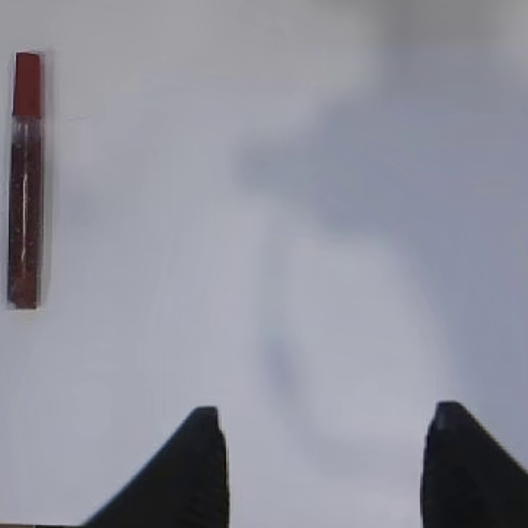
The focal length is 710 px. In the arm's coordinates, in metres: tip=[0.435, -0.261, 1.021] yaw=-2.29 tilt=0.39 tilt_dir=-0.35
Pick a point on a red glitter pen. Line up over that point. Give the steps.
Red glitter pen: at (25, 206)
Going straight down, the gripper lands at: (381, 296)
Error right in the picture ≈ -0.178 m
Error up in the picture ≈ 0.044 m
Picture right, in the arm's axes = (cos(yaw), sin(yaw)) = (cos(-2.29), sin(-2.29)) = (-0.659, -0.752)
Picture up, in the arm's axes = (-sin(yaw), cos(yaw)) = (0.752, -0.659)
Move = error right × picture right + error up × picture up = -0.178 × (-0.659, -0.752) + 0.044 × (0.752, -0.659) = (0.150, 0.105) m
Goal = tip + move = (0.435, -0.261) + (0.150, 0.105) = (0.585, -0.156) m
Length of the move = √(0.150² + 0.105²) = 0.183 m
Lined up already (within 0.02 m)? 0.183 ≥ 0.02, so no
